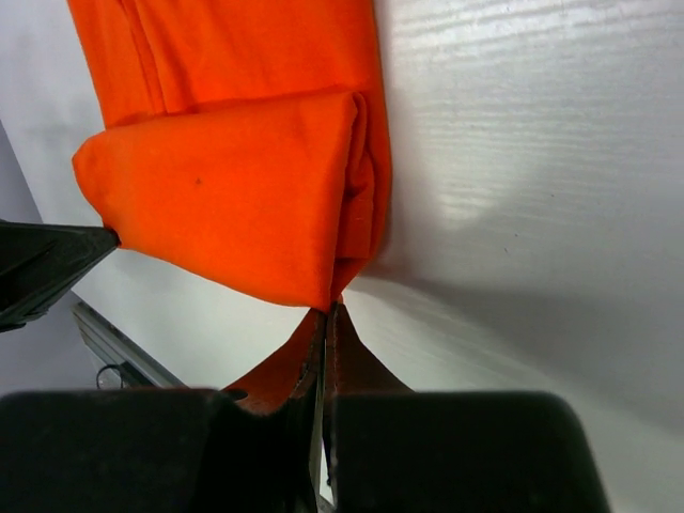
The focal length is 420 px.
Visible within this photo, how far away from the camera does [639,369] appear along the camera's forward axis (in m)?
0.11

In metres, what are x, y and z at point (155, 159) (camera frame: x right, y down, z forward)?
(-0.093, -0.049, 0.206)

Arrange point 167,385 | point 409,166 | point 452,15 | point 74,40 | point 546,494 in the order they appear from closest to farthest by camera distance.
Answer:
point 546,494 → point 452,15 → point 409,166 → point 74,40 → point 167,385

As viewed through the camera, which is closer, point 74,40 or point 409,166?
point 409,166

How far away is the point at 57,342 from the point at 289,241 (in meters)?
0.68

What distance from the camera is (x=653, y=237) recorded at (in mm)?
99

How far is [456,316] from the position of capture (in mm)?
149

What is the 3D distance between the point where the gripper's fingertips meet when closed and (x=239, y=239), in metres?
0.05

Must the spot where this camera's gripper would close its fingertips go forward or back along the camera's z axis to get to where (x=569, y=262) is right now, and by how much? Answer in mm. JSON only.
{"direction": "back", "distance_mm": 34}

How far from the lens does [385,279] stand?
0.17 m

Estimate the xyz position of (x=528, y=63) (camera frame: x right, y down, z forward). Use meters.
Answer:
(0.046, -0.049, 0.104)

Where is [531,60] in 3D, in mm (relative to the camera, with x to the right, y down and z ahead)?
(46, -49, 103)

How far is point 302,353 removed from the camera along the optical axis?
0.10 meters

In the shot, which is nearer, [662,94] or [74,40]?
[662,94]

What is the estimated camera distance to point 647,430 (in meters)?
0.12

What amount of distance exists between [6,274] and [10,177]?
389mm

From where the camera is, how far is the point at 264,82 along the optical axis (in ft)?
0.53

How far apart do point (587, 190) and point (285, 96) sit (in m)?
0.11

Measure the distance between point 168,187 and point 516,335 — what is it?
168 millimetres

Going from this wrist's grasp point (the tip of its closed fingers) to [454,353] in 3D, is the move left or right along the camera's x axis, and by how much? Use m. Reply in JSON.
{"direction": "right", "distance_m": 0.046}

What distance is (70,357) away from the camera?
0.67 meters

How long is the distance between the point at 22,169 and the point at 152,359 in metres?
0.33

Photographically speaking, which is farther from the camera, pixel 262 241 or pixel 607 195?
pixel 262 241

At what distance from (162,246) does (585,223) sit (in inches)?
7.76

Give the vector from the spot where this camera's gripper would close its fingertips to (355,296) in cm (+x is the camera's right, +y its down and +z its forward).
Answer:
(1.0, -0.3, 3.4)

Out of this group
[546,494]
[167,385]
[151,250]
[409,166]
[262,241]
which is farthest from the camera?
[167,385]

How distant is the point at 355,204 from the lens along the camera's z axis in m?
0.14
